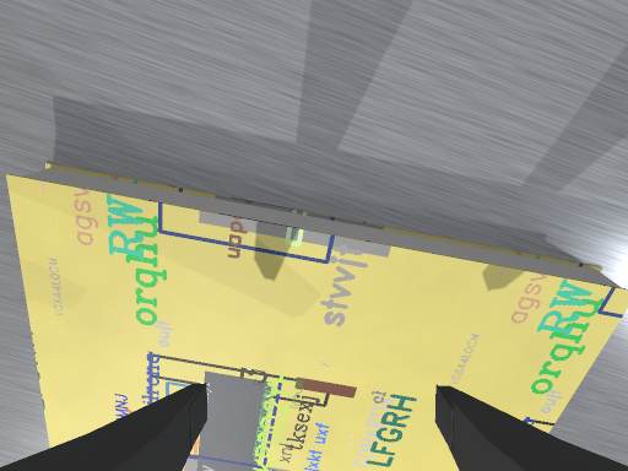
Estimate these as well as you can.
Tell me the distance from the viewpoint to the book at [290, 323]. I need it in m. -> Close to 0.150m.
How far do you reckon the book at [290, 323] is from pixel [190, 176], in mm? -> Approximately 73mm.
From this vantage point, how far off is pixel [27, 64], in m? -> About 0.134m.
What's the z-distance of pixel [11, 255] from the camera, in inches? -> Roughly 6.6in.
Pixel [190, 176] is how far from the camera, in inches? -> Depth: 5.8in.
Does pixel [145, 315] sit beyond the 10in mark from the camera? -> No
